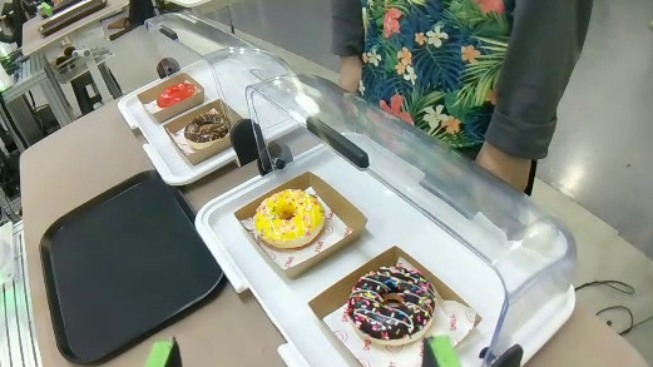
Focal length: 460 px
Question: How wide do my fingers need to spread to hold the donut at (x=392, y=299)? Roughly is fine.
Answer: about 0.09 m

